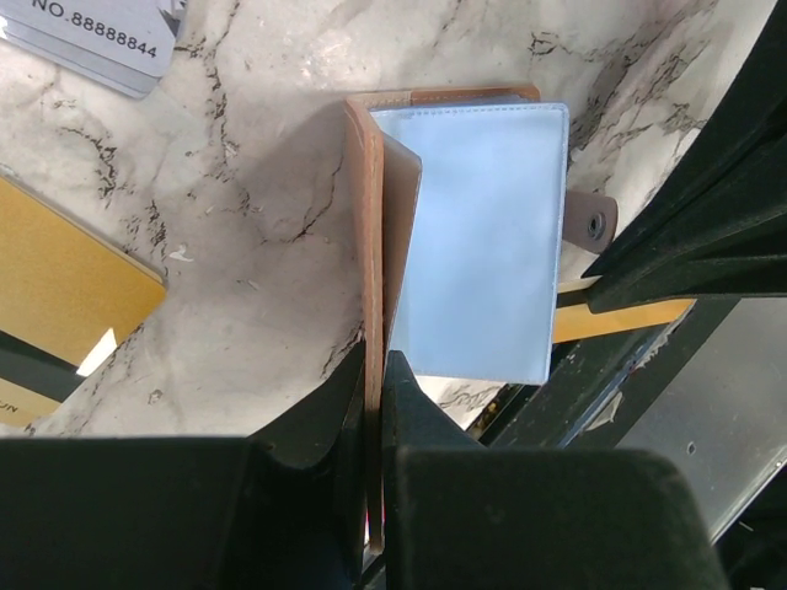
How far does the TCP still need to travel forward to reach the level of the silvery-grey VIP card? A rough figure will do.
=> I'd say 4 cm.
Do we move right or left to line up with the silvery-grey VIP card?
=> For the silvery-grey VIP card, it's left.
